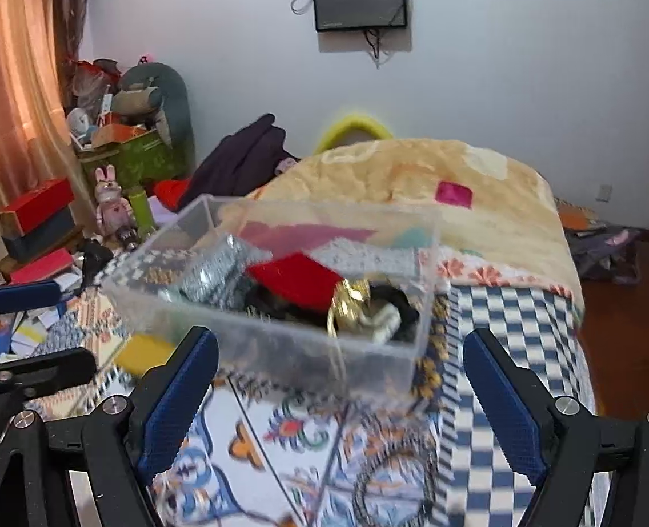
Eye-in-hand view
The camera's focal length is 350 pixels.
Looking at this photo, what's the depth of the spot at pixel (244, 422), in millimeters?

Estimated at 230 millimeters.

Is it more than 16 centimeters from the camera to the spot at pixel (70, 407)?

Yes

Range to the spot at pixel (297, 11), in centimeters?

I'd estimate 129 centimeters.

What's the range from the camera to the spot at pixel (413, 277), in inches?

About 13 inches from the camera.

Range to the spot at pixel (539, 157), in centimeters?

Approximately 136 centimeters.

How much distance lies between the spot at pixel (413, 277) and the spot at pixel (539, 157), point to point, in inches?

It's about 57 inches.

